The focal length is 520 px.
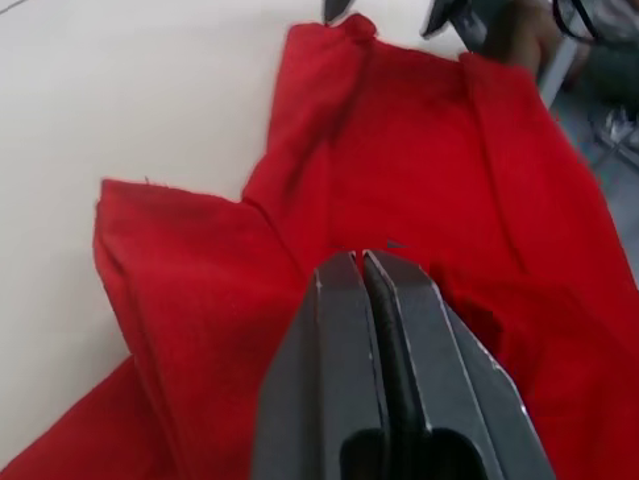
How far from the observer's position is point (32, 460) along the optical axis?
0.126 metres

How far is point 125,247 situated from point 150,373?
3.7cm

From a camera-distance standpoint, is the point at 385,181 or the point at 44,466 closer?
the point at 44,466

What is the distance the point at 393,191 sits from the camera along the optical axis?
24.6 cm

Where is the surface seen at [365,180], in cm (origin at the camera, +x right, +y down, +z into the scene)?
(2.2, -2.9, 25.4)

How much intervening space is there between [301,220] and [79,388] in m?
0.106

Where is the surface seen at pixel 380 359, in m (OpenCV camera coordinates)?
(0.008, 0.016, 0.069)

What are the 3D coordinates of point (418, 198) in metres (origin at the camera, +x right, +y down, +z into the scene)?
(0.046, -0.019, 0.245)

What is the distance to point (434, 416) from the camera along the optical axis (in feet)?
0.195

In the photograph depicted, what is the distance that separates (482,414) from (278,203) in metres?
0.170

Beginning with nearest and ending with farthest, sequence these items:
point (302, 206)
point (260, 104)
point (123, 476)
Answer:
1. point (123, 476)
2. point (302, 206)
3. point (260, 104)

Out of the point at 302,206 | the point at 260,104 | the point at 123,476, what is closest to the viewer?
the point at 123,476

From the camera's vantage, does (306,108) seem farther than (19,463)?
Yes

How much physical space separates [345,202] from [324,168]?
0.028m

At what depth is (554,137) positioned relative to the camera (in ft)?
1.040

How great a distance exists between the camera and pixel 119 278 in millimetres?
139

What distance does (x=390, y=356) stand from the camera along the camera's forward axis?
6.7cm

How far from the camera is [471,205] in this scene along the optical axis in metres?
0.253

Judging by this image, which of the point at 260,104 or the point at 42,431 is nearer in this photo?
the point at 42,431

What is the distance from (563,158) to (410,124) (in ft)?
0.291

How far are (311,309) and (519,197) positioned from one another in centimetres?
21.7

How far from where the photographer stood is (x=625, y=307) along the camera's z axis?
0.206m

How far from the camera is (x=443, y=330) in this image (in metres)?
0.069
